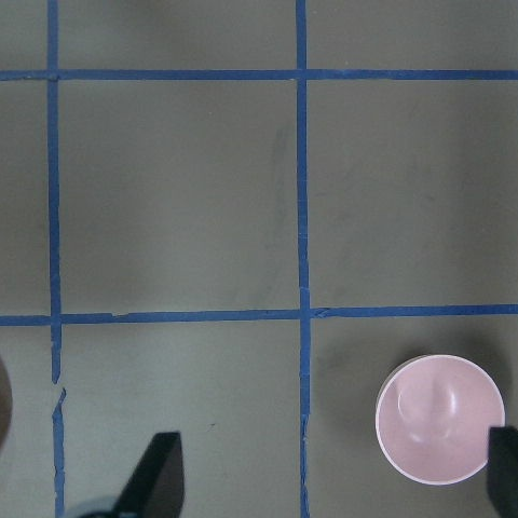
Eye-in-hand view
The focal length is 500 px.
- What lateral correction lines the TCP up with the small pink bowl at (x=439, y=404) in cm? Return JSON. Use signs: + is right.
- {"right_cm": 13.1}
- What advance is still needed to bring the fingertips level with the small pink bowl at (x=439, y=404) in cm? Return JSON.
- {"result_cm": 33.4}
